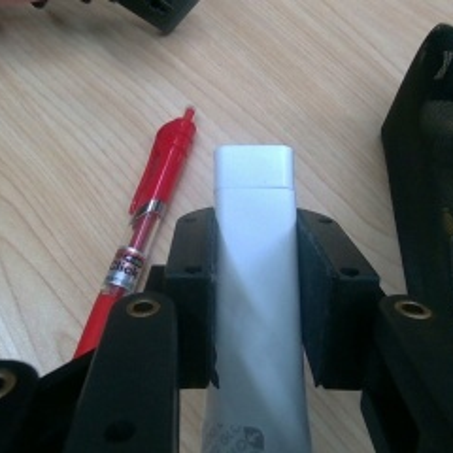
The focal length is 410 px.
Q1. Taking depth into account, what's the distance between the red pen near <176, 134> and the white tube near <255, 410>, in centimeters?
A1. 13 cm

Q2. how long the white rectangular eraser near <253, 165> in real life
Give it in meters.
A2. 0.02 m

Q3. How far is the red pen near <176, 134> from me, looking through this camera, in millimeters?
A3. 181 mm

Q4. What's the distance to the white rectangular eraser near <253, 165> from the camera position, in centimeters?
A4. 11 cm

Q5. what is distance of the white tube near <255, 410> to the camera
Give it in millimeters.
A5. 86 mm

